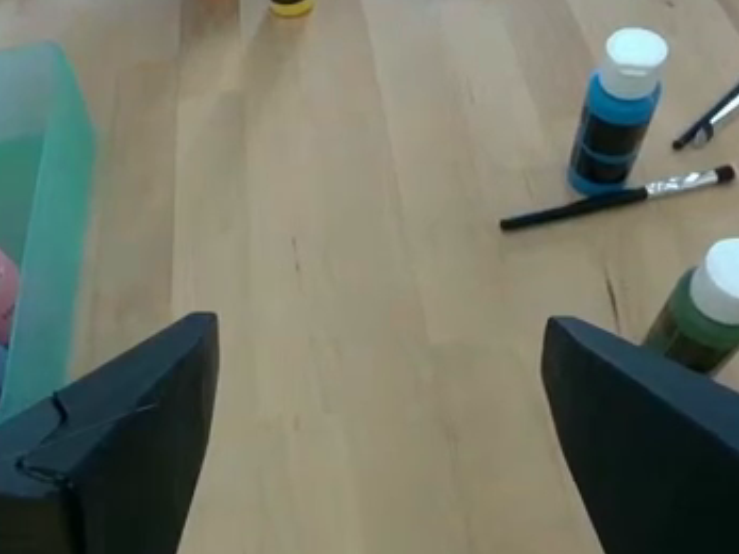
The breadth of the blue bottle at pixel x=618, y=107 is about thirty-one millimetres.
The depth of the blue bottle at pixel x=618, y=107 is three hundred thirty-eight millimetres.
